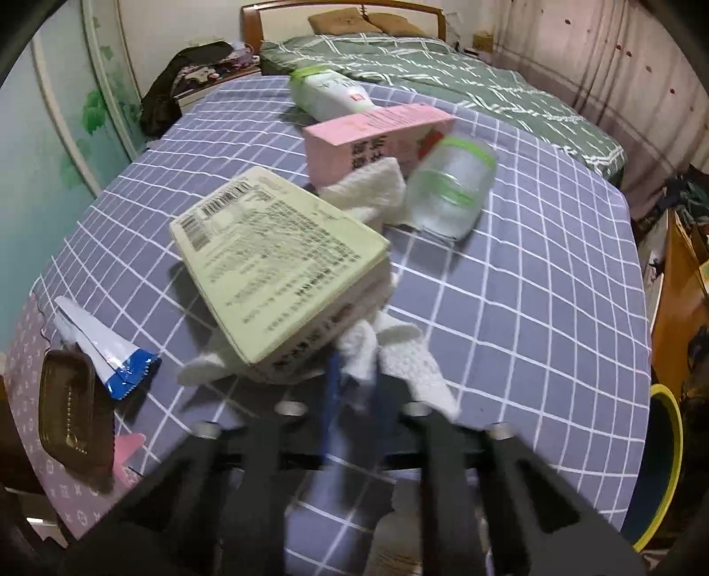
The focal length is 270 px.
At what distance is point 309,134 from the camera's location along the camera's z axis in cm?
15.7

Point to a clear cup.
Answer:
(452, 186)

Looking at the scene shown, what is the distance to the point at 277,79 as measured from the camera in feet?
0.999

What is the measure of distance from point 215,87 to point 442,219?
1.836m

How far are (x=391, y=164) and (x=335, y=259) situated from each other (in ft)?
0.255

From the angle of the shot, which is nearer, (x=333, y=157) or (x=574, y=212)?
(x=333, y=157)

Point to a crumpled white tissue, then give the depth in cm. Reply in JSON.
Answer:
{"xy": [399, 359], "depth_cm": 12.1}

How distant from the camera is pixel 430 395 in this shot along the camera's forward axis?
110 millimetres

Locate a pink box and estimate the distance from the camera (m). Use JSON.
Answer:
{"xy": [377, 138], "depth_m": 0.154}

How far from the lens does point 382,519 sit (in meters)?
0.087

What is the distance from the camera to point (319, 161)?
16.6 centimetres

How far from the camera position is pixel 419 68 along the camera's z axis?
3.339 ft

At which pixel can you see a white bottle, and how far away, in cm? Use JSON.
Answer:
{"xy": [328, 93], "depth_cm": 21.0}

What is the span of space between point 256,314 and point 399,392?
0.196ft

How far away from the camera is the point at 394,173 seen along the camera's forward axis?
0.482 ft

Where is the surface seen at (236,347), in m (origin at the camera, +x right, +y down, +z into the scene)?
(-0.042, 0.021, 0.091)

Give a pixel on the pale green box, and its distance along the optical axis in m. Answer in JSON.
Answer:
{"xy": [275, 266], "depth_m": 0.109}

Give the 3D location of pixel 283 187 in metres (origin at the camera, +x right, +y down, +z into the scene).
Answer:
(-0.038, -0.056, 0.140)

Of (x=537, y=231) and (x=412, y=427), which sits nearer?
(x=412, y=427)

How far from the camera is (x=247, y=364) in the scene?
0.088 m

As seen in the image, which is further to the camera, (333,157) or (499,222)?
(499,222)

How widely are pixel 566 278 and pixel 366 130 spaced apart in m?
0.177
